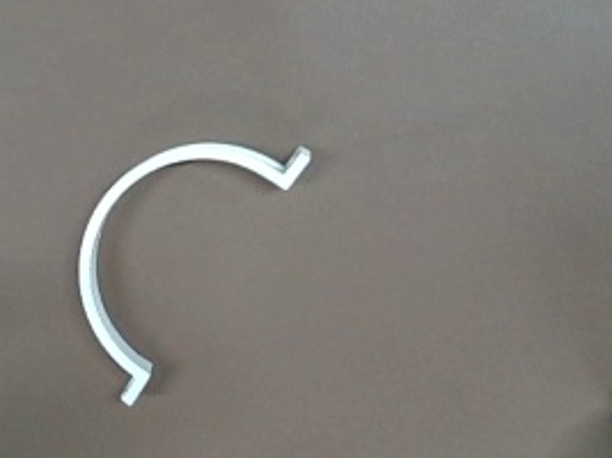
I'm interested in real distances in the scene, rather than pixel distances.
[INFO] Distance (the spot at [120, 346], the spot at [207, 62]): 18.8 centimeters
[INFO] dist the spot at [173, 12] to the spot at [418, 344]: 26.8 centimeters
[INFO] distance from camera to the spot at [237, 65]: 55.6 centimeters
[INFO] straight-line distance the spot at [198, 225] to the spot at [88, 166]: 8.0 centimeters
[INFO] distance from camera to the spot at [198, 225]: 57.2 centimeters
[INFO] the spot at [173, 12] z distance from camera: 54.7 centimeters
